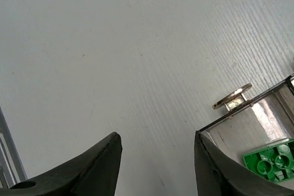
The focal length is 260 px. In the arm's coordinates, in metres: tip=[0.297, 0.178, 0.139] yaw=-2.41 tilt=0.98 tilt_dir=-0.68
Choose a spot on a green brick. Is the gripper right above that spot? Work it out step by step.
Green brick: pixel (274, 161)
Spot straight below the gripper: (188, 135)
Error right in the picture ≈ 0.080 m
Error up in the picture ≈ -0.021 m
Picture right, in the arm's axes = (cos(yaw), sin(yaw)) = (cos(-2.41), sin(-2.41)) = (-0.744, -0.668)
Picture up, in the arm's axes = (-sin(yaw), cos(yaw)) = (0.668, -0.744)
Move = error right × picture right + error up × picture up = 0.080 × (-0.744, -0.668) + (-0.021) × (0.668, -0.744) = (-0.074, -0.038) m
Goal = tip + move = (0.297, 0.178) + (-0.074, -0.038) = (0.223, 0.140) m
Length of the move = √((-0.074)² + (-0.038)²) = 0.083 m
Lined up (within 0.02 m)? 0.083 ≥ 0.02, so no
